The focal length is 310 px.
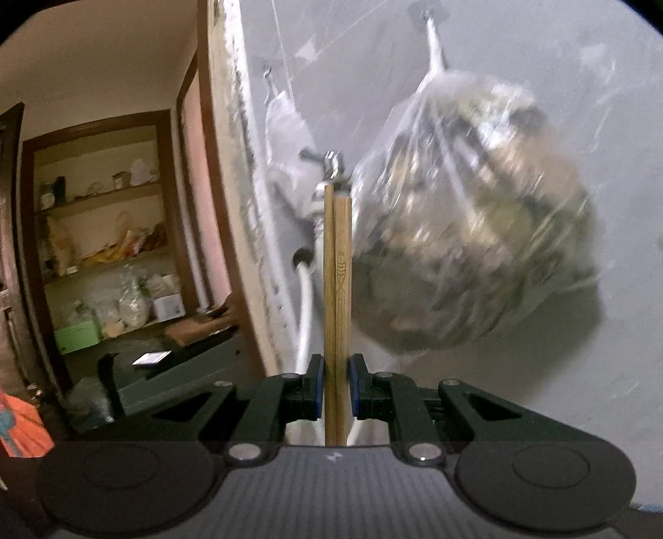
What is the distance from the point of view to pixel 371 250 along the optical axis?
0.232m

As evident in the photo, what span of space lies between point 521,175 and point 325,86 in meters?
0.414

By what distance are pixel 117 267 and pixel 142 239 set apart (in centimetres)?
21.0

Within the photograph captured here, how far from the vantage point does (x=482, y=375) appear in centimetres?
36.5

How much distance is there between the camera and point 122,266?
136.7 centimetres

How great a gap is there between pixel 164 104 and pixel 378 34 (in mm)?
1593

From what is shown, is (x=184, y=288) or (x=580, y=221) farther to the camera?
(x=184, y=288)

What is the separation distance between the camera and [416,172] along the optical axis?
225 mm

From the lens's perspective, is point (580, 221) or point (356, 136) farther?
point (356, 136)

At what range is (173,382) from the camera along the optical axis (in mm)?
756

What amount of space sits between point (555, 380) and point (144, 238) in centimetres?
173.4

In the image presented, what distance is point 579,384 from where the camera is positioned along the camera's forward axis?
254 mm

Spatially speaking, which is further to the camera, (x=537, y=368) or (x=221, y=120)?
(x=221, y=120)

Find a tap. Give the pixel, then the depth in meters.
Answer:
(332, 164), 0.396 meters

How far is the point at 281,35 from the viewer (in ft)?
1.566

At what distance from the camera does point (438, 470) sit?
49 mm

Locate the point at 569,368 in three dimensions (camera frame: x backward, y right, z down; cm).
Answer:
(-26.4, 26.5, 9.4)

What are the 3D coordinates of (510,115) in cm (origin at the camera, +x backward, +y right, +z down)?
(-17.3, 12.9, -12.4)
